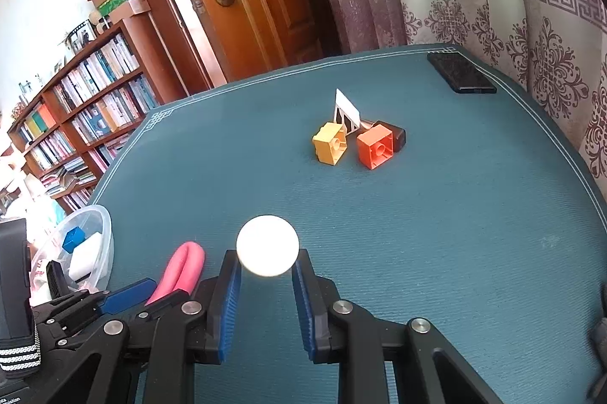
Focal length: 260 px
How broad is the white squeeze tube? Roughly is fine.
1 inch.

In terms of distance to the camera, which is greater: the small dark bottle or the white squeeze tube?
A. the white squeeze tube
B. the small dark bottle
B. the small dark bottle

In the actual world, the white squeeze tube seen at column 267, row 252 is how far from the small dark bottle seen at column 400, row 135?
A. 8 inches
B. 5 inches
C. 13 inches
A. 8 inches

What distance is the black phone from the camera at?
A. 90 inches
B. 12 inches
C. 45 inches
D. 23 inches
B. 12 inches

